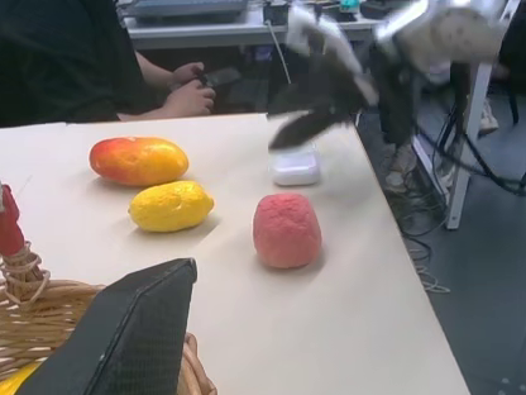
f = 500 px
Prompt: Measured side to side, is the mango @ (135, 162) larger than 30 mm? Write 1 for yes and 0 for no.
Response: 1

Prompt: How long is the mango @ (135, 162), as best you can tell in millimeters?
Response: Roughly 114 mm.

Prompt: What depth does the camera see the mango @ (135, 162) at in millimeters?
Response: Roughly 566 mm.

